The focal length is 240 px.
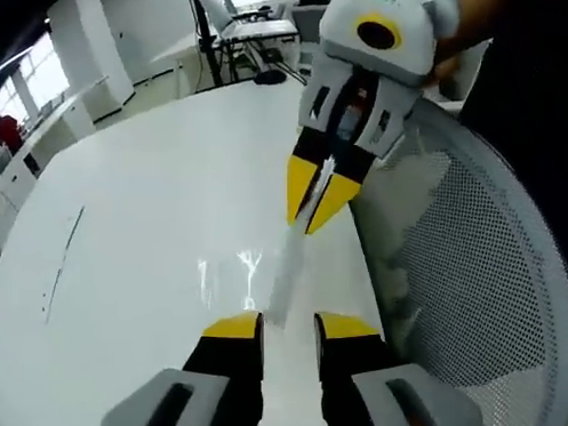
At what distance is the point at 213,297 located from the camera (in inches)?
11.07

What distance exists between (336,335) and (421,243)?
21.4 cm

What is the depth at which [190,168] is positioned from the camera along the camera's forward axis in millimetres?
449

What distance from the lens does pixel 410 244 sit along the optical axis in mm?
262

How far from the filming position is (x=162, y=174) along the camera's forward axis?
0.46 metres

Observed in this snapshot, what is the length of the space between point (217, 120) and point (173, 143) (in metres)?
0.12

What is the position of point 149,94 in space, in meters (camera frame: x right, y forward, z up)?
(-2.287, 3.252, 1.970)

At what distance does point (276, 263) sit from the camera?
0.982ft

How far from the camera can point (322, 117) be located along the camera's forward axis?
0.513ft

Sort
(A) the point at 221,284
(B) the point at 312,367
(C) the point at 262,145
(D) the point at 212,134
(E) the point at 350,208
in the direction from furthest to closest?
(D) the point at 212,134
(C) the point at 262,145
(E) the point at 350,208
(A) the point at 221,284
(B) the point at 312,367

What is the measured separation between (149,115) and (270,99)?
44.1 centimetres

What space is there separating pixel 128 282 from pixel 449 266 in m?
0.43

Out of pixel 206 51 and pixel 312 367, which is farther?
pixel 206 51

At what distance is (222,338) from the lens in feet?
0.27

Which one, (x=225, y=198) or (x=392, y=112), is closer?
(x=392, y=112)

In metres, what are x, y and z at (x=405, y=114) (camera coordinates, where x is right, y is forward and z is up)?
(0.082, 0.138, 0.065)

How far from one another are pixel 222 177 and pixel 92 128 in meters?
2.98

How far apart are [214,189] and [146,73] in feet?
16.20

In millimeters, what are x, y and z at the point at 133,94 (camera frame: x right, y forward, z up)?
(-2805, 3429, 2153)

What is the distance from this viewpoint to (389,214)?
0.30 meters

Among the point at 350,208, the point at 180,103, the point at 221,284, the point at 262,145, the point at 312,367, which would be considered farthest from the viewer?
the point at 180,103

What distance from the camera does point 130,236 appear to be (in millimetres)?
363

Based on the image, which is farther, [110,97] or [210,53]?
[110,97]
